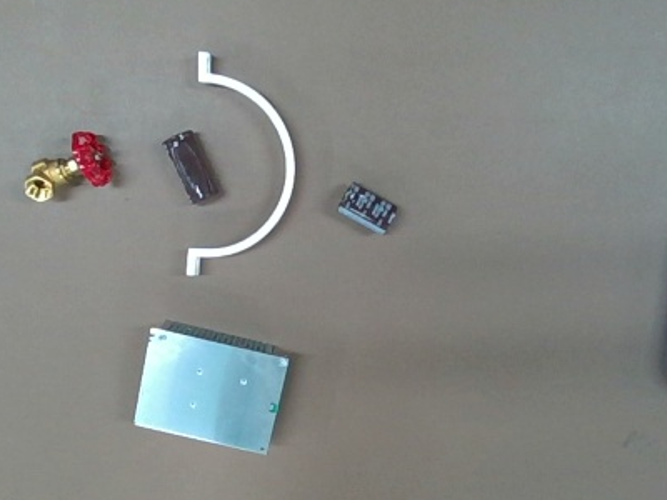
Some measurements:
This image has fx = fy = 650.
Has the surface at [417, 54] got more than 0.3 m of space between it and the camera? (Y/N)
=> Y
